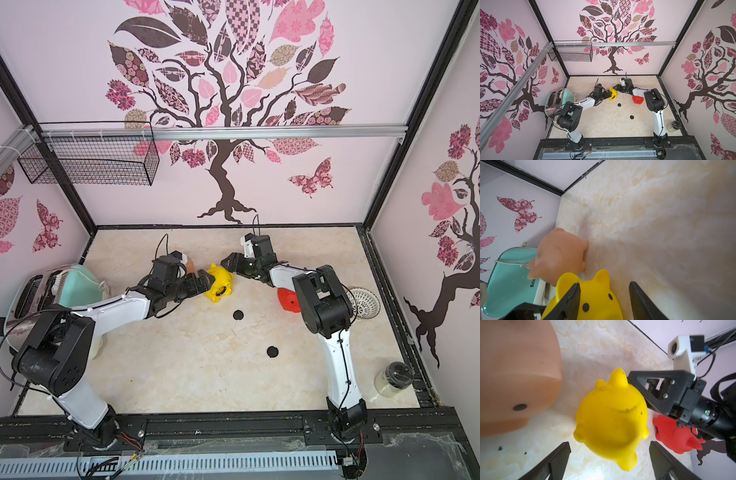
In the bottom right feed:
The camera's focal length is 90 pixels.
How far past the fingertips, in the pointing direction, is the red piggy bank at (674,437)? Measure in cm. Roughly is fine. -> 12
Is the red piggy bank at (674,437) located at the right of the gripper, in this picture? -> yes
